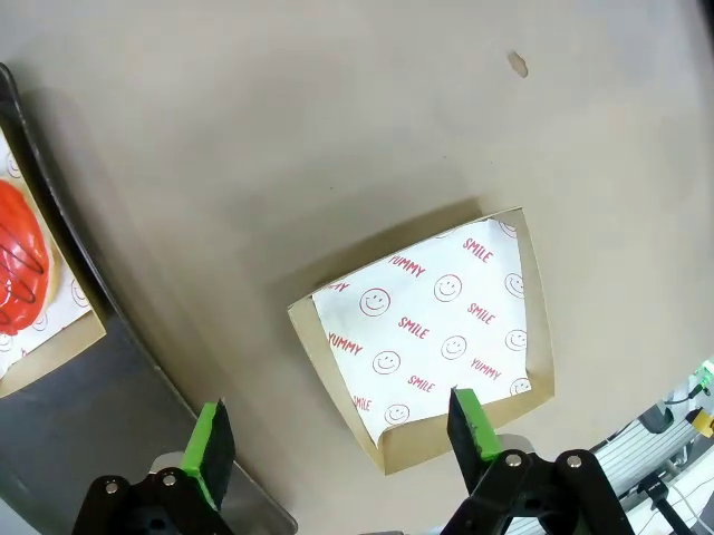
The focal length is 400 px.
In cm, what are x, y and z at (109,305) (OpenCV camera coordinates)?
(-14.2, 1.8, 21.1)

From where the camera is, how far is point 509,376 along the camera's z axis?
26.4 centimetres

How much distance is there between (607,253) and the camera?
25.4cm

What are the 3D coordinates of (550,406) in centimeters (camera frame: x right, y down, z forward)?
(16.7, 10.9, 29.7)

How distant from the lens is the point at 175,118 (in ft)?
0.62

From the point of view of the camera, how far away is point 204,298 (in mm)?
224

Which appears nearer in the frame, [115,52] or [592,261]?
[115,52]

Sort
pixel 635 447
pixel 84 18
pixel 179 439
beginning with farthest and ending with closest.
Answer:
pixel 635 447 → pixel 179 439 → pixel 84 18

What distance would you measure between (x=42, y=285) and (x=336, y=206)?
0.17 m

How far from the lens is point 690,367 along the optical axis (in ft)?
1.05

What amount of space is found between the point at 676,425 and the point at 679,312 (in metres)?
0.56

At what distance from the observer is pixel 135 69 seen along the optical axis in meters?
0.17

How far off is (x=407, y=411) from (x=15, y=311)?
10.12 inches

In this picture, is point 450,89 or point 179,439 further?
point 179,439

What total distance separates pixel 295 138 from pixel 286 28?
60 millimetres

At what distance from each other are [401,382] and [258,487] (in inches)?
5.05

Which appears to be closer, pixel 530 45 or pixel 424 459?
pixel 530 45

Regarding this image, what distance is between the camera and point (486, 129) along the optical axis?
0.697 ft

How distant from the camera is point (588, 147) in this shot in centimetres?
22.5

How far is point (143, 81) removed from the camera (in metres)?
0.18

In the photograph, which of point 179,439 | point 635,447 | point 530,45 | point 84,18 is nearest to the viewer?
point 84,18

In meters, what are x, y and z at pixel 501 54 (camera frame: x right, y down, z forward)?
(0.088, -0.128, 0.198)

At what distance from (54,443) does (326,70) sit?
1.096ft
